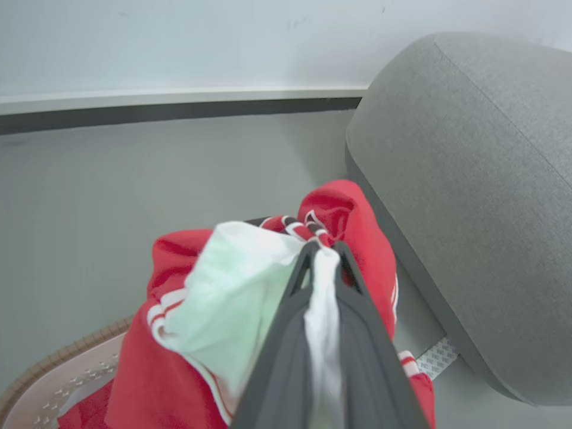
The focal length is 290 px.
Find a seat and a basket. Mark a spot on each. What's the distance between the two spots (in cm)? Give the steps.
Seat: at (532, 208), depth ≈ 32.9 cm
Basket: at (55, 358), depth ≈ 22.4 cm
Gap in the image plane ≈ 47.6 cm
Depth gap = 32.9 − 22.4 = 10.5 cm
Total distance = √(gap in the image plane² + depth gap²) = √(47.6² + 10.5²) = 48.7 cm
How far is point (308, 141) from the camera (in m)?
0.700
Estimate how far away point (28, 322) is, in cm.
34.4
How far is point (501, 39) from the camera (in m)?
0.422
